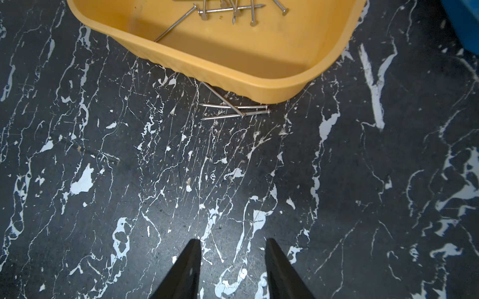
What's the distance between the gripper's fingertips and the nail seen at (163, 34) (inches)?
about 8.8 in
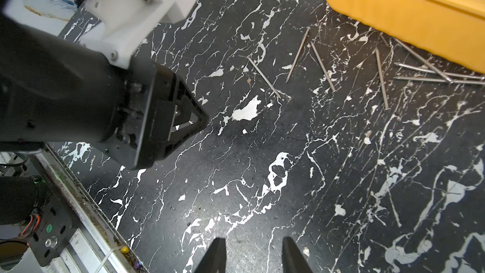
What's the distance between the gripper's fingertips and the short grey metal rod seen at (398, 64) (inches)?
about 9.1 in
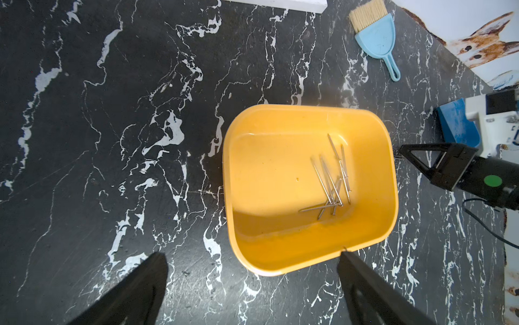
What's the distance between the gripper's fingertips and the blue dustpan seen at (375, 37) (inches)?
about 17.7 in
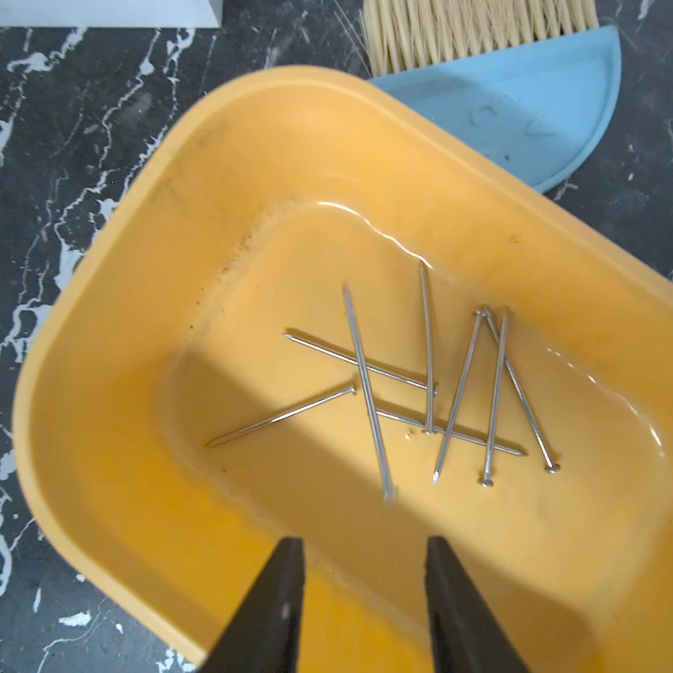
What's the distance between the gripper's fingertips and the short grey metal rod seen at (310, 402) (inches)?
about 3.5 in
